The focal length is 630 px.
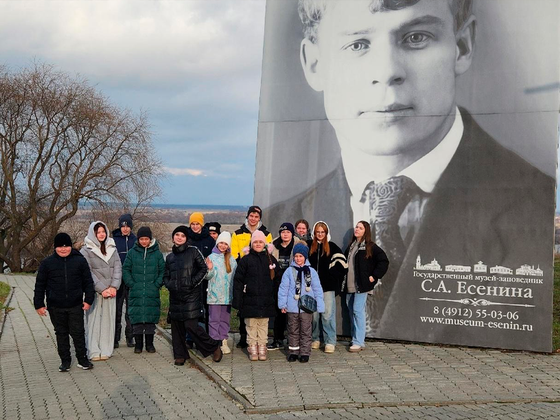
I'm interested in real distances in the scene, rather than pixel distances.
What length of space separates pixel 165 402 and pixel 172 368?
1452 mm

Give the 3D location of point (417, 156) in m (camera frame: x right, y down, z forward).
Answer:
(1.96, -0.77, 9.06)

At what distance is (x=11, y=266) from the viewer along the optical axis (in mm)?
30844

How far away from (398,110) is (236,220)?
1143 centimetres

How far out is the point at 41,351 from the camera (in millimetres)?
8750

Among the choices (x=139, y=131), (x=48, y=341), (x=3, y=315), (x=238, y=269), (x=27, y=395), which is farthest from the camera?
(x=139, y=131)

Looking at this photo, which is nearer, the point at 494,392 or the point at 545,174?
the point at 494,392

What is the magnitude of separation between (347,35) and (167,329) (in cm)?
544

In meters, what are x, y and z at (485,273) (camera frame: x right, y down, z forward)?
(2.76, 0.85, 8.51)

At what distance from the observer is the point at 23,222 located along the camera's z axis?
3016cm

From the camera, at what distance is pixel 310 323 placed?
7961mm

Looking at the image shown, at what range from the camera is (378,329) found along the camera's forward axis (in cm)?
914

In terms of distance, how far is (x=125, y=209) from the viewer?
2939 cm

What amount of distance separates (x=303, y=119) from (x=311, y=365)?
397 centimetres

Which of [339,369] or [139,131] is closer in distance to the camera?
[339,369]

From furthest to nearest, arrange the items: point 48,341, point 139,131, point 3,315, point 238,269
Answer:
1. point 139,131
2. point 3,315
3. point 48,341
4. point 238,269

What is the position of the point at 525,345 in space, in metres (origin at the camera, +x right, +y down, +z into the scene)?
(3.21, 1.76, 8.27)

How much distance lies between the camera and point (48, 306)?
24.9 feet

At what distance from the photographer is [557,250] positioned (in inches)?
564

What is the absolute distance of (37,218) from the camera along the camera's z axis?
99.8 feet

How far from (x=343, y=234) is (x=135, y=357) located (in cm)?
346

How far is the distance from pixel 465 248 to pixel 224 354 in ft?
11.7

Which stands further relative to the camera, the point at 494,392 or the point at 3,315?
the point at 3,315
